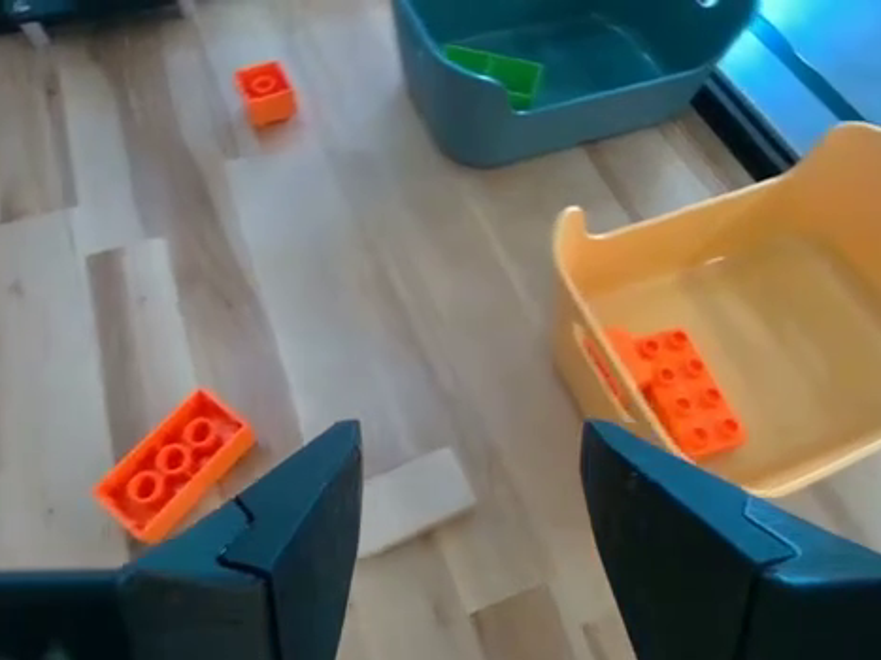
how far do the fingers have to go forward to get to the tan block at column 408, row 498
That'd be 13.5 centimetres.

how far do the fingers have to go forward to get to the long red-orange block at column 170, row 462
That'd be 14.2 centimetres.

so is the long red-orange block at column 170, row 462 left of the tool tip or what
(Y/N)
Y.

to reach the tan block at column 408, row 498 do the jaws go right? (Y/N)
N.

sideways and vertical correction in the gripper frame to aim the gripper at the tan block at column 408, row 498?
Shift 1.6 centimetres left and 10.6 centimetres down.

